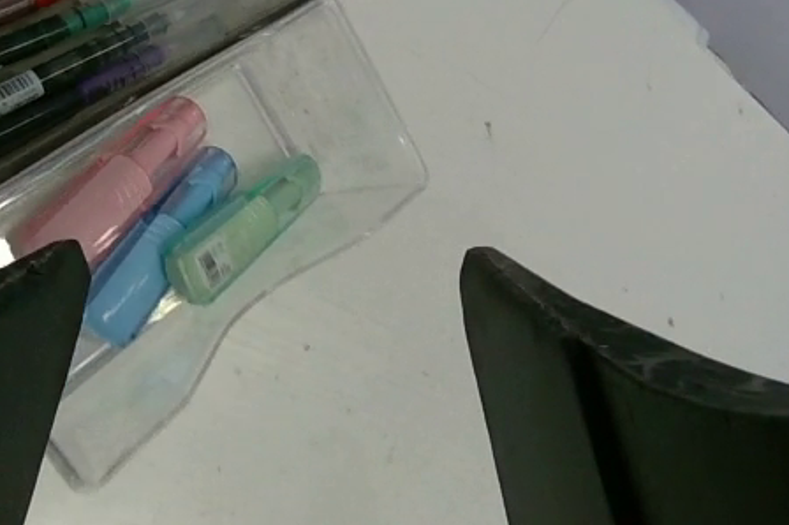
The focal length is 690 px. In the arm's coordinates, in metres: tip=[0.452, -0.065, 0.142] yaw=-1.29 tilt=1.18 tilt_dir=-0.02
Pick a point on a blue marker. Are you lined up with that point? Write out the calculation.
Blue marker: at (129, 280)
Spot straight below the gripper: (94, 282)
Error right in the picture: about 0.012 m
Error up in the picture: about 0.001 m
Picture right, in the arm's axes = (cos(yaw), sin(yaw)) = (cos(-1.29), sin(-1.29)) = (0.277, -0.961)
Picture up, in the arm's axes = (-sin(yaw), cos(yaw)) = (0.961, 0.277)
Move = error right * picture right + error up * picture up = 0.012 * (0.277, -0.961) + 0.001 * (0.961, 0.277) = (0.004, -0.011) m
Target = tip + move = (0.452, -0.065) + (0.004, -0.011) = (0.456, -0.076) m
Length of the move = sqrt(0.004^2 + (-0.011)^2) = 0.012 m
Lined up (within 0.02 m)? 0.012 < 0.02, so yes
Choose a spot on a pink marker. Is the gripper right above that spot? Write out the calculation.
Pink marker: at (115, 192)
Spot straight below the gripper: (94, 282)
Error right in the picture: about 0.005 m
Error up in the picture: about 0.032 m
Picture right, in the arm's axes = (cos(yaw), sin(yaw)) = (cos(-1.29), sin(-1.29)) = (0.277, -0.961)
Picture up, in the arm's axes = (-sin(yaw), cos(yaw)) = (0.961, 0.277)
Move = error right * picture right + error up * picture up = 0.005 * (0.277, -0.961) + 0.032 * (0.961, 0.277) = (0.032, 0.004) m
Target = tip + move = (0.452, -0.065) + (0.032, 0.004) = (0.484, -0.061) m
Length of the move = sqrt(0.032^2 + 0.004^2) = 0.032 m
Lined up (within 0.02 m)? 0.032 >= 0.02, so no
